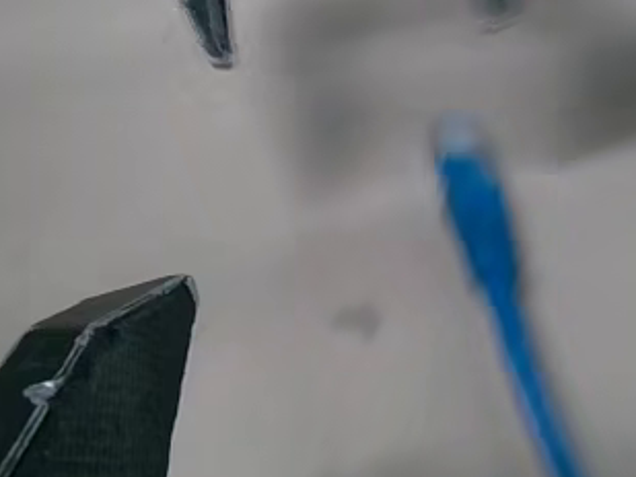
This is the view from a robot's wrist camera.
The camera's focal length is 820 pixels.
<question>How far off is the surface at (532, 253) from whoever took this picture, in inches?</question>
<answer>5.9 inches, roughly.</answer>
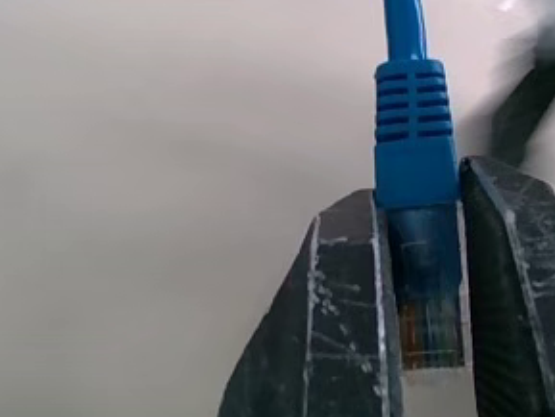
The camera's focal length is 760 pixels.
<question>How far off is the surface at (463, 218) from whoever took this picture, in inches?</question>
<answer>3.5 inches, roughly.</answer>
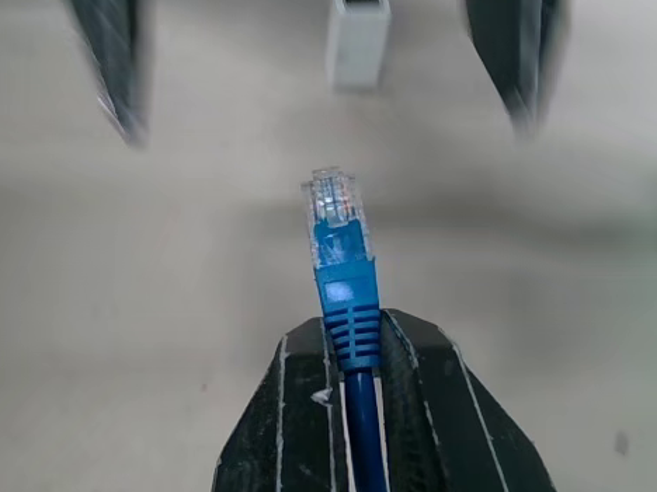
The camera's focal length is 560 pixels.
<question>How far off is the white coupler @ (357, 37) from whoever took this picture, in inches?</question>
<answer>7.8 inches, roughly.</answer>
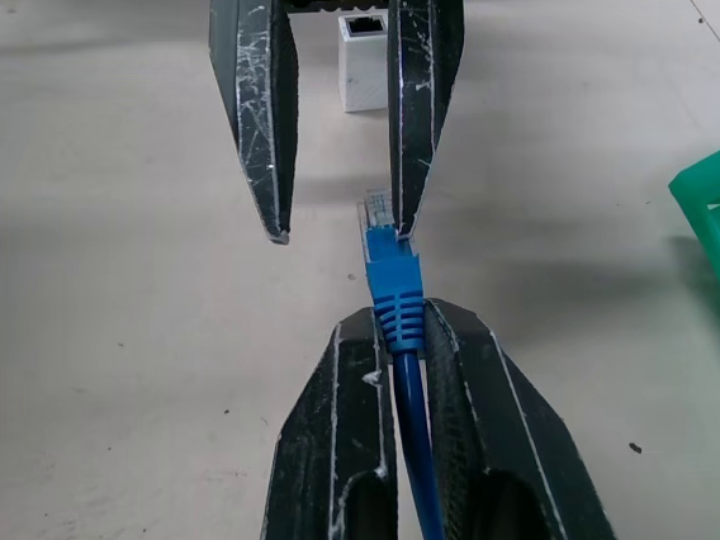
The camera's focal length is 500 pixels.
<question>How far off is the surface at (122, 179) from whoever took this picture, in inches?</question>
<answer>7.2 inches, roughly.</answer>
